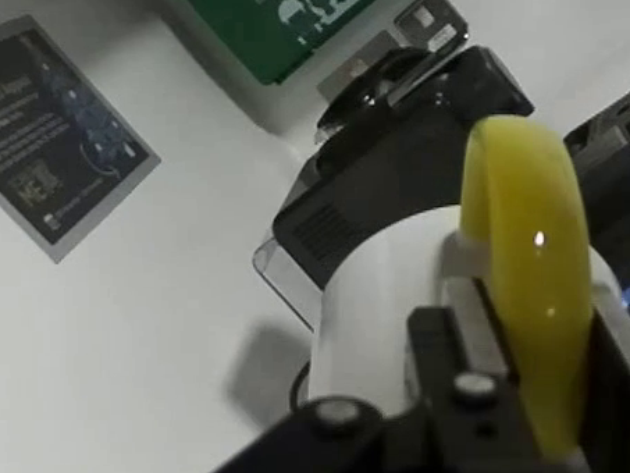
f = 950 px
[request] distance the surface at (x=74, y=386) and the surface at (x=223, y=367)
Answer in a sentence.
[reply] The vector from the surface at (x=74, y=386) to the surface at (x=223, y=367) has a length of 22.1 cm.
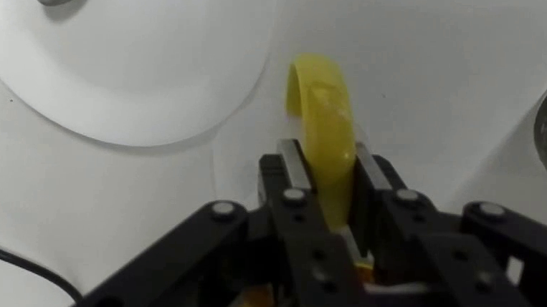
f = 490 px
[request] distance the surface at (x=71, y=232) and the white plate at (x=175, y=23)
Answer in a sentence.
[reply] The vector from the surface at (x=71, y=232) to the white plate at (x=175, y=23) has a length of 20.6 cm.
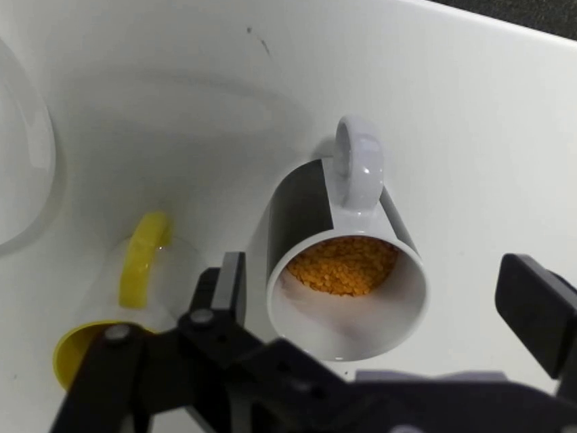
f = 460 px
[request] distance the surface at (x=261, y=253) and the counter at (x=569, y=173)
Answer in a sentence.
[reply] The vector from the surface at (x=261, y=253) to the counter at (x=569, y=173) has a length of 22.3 cm.
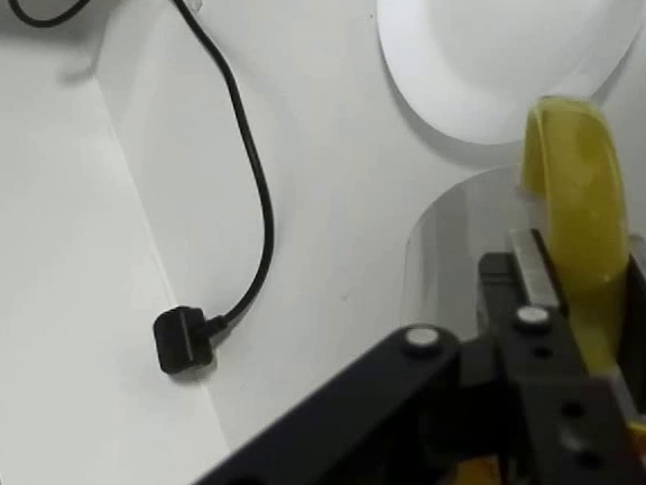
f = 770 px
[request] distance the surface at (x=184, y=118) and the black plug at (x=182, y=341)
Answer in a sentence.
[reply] The vector from the surface at (x=184, y=118) to the black plug at (x=182, y=341) has a length of 19.4 cm.
